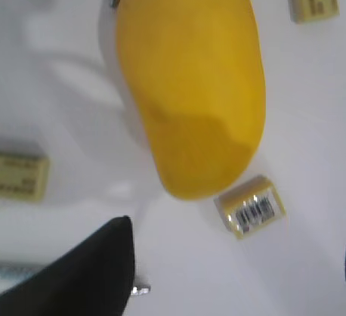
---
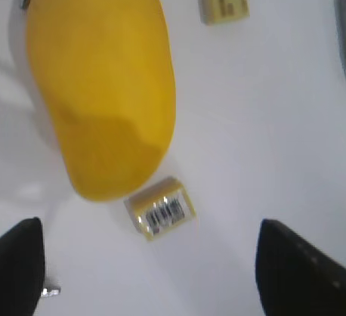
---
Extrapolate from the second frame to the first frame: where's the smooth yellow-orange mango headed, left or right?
Right

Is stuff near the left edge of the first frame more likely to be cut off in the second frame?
Yes

